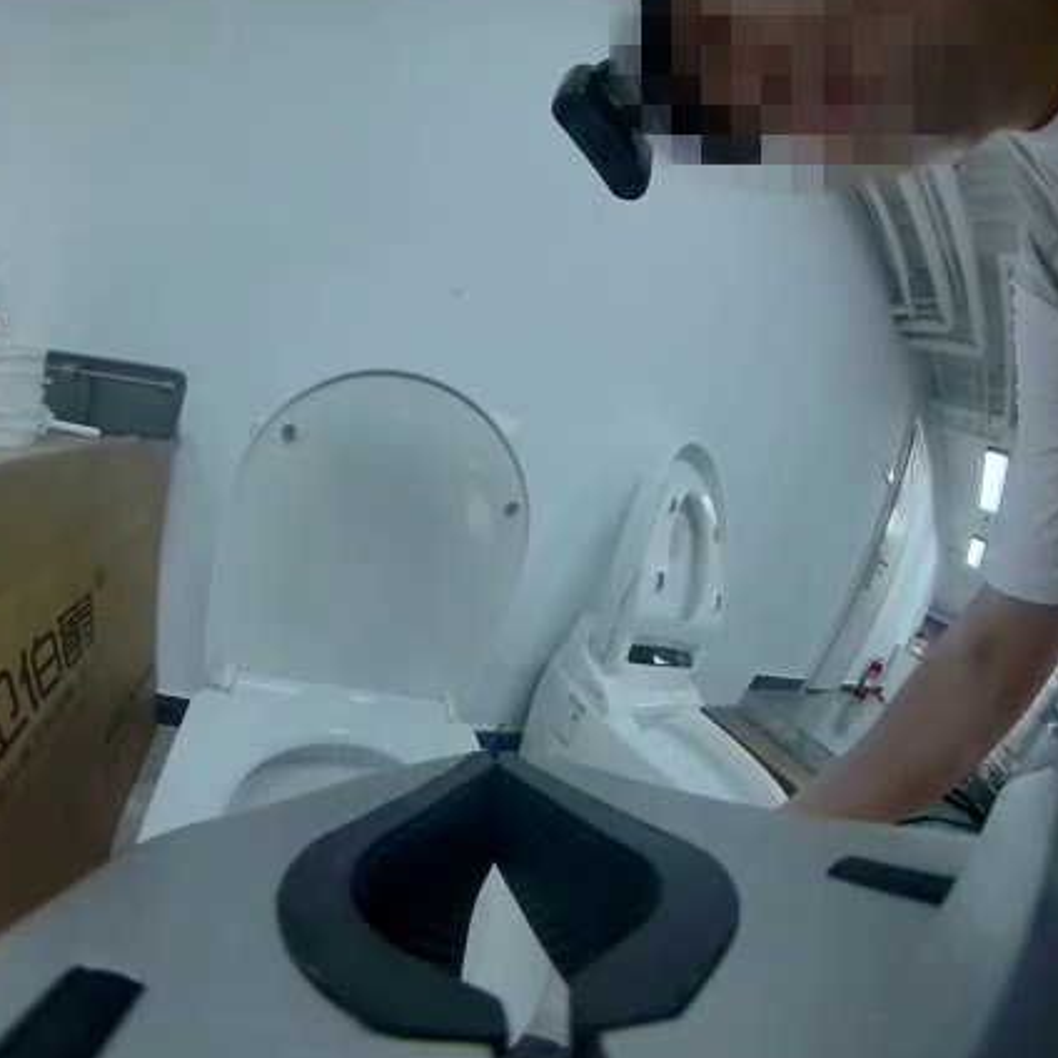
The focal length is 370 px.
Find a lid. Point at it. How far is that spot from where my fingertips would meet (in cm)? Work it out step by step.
Where the fingertips would meet: at (519, 736), depth ≈ 11.0 cm
Lid: at (375, 540), depth ≈ 42.4 cm
Ahead = object depth − fingertip depth = 42.4 − 11.0 = 31.4 cm
Right of the fingertips ≈ -14.5 cm
Down from the fingertips ≈ -8.1 cm
Distance = √(ahead² + right² + down²) = √(31.4² + (-14.5)² + (-8.1)²) = 35.5 cm
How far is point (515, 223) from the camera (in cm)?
59.8
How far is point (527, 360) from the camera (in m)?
0.709
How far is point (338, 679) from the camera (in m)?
0.454
